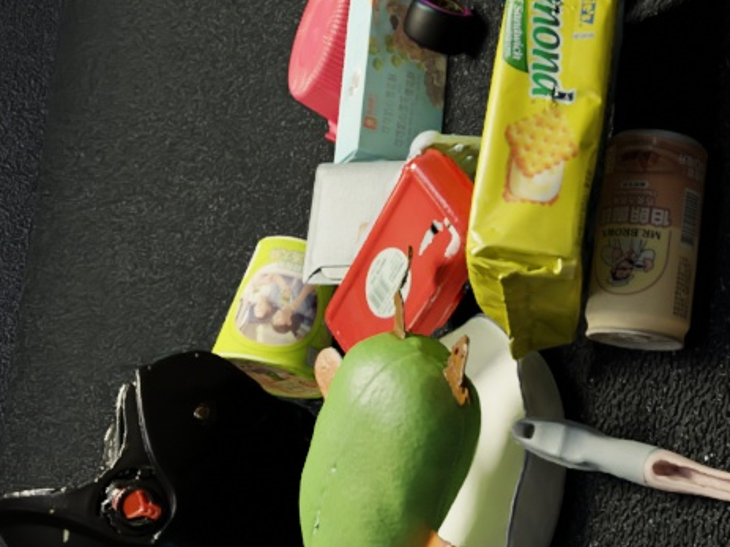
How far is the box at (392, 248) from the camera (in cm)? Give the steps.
Edge pixels: (465, 138), (347, 351)
Real size ≈ 16.8 cm
Apparent size = √((465 − 347)² + (351 − 138)²) = 244 px
Focal length ≈ 1450 px
Distance from the camera = focal length × real size ÷ apparent size = 1450 × 16.8 ÷ 244 = 99.8 cm
